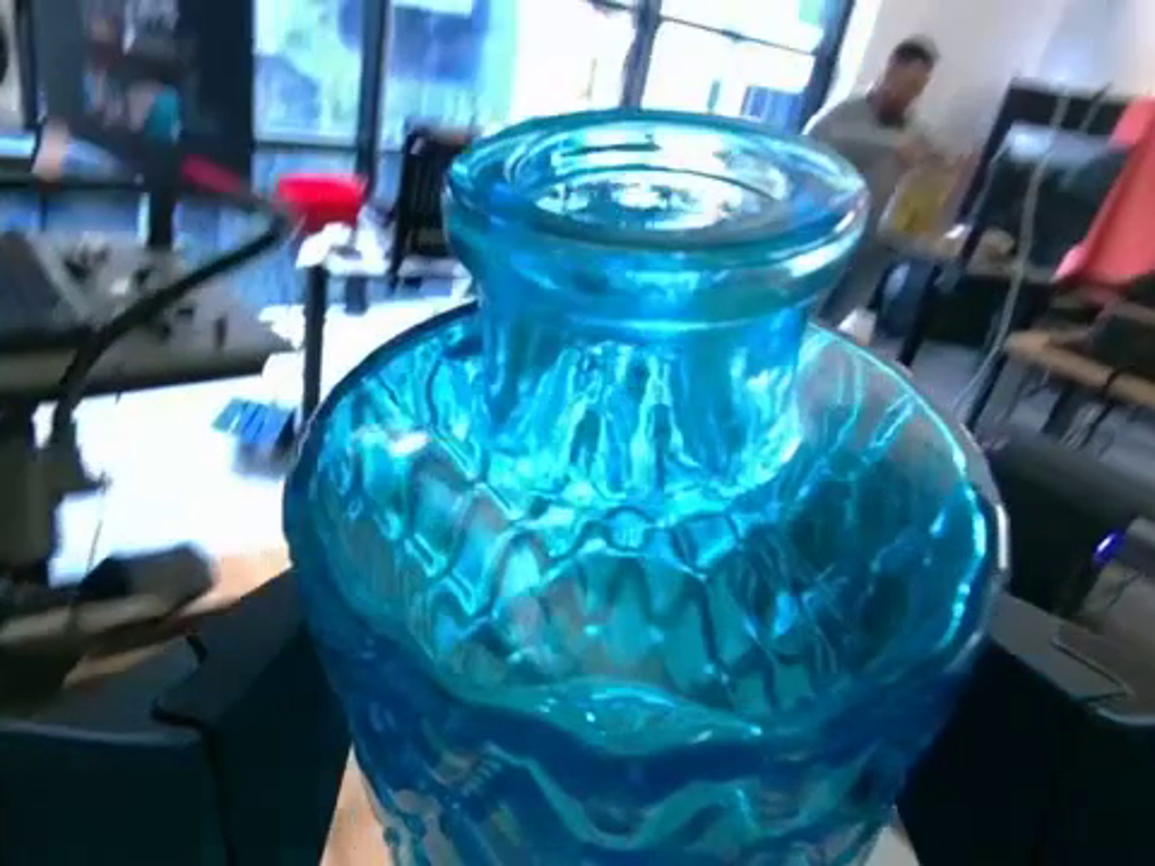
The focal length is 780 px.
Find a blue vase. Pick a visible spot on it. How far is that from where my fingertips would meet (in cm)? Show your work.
Where the fingertips would meet: pixel (601, 565), depth ≈ 10.9 cm
Blue vase: pixel (646, 518), depth ≈ 6.6 cm
Forward = object depth − fingertip depth = 6.6 − 10.9 = -4.3 cm
Right of the fingertips ≈ 0.0 cm
Down from the fingertips ≈ -1.1 cm
Straight-line distance = √(forward² + right² + down²) = √((-4.3)² + 0.0² + (-1.1)²) = 4.4 cm
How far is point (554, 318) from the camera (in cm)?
6.3
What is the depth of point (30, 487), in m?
0.222
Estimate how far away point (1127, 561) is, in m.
2.524
